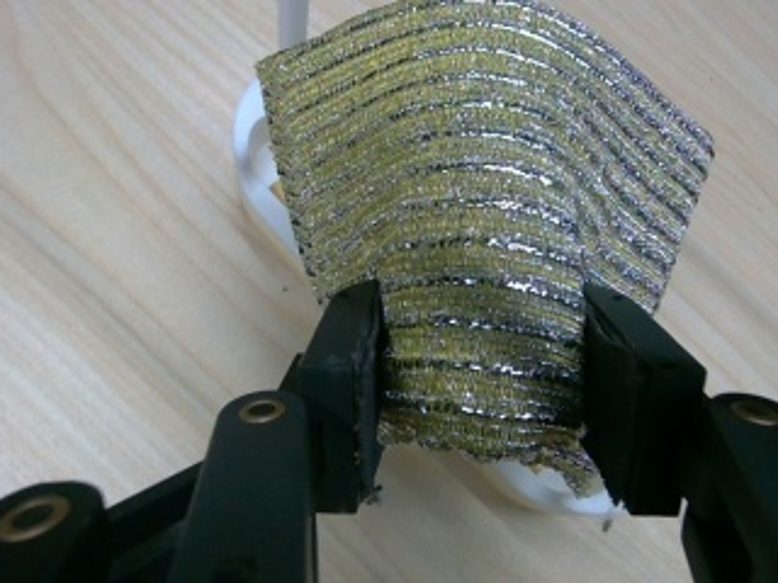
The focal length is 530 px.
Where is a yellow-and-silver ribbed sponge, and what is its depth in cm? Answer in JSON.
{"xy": [492, 163], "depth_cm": 9.1}
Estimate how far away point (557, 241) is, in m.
0.090
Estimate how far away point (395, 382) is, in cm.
8.7
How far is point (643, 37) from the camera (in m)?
0.247
